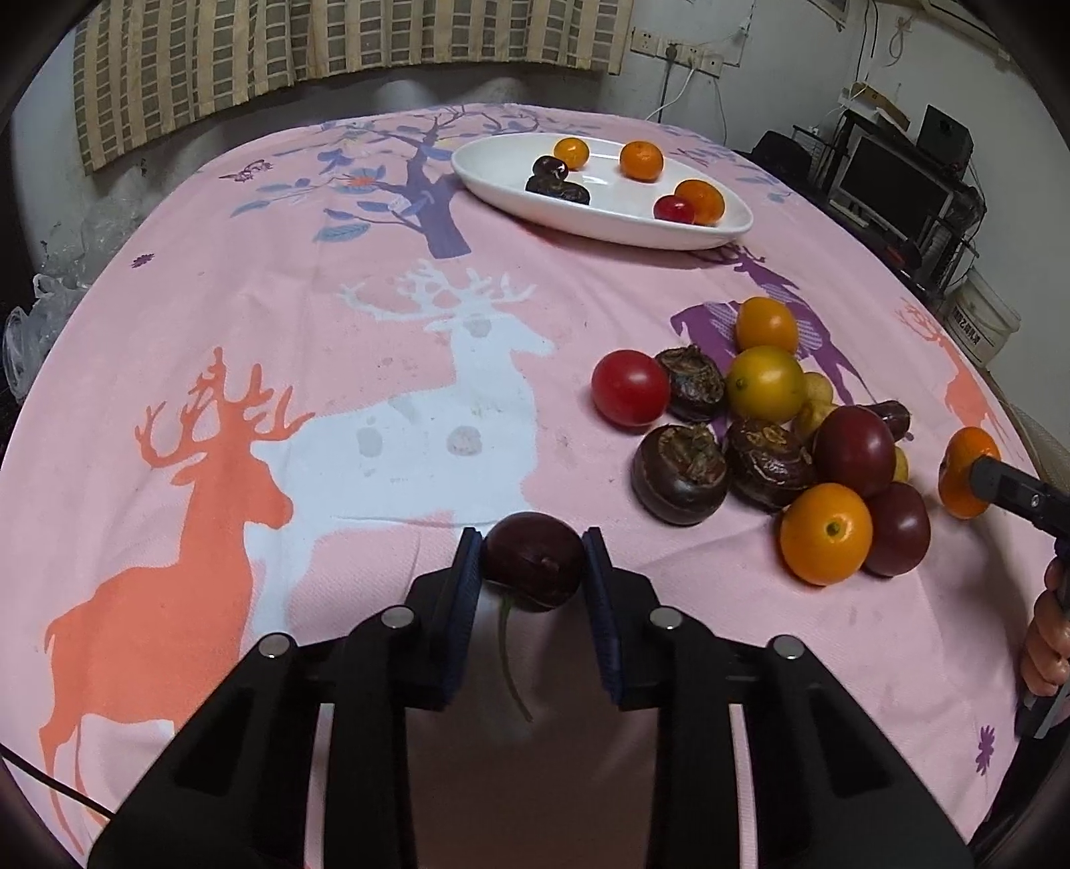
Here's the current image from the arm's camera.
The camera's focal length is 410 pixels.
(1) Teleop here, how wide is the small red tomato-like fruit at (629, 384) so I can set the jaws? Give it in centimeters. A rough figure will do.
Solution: 3 centimeters.
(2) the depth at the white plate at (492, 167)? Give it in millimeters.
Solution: 307 millimeters.
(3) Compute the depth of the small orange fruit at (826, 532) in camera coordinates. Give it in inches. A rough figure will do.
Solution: 4 inches.
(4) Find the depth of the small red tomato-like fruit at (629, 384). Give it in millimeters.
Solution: 148 millimeters.
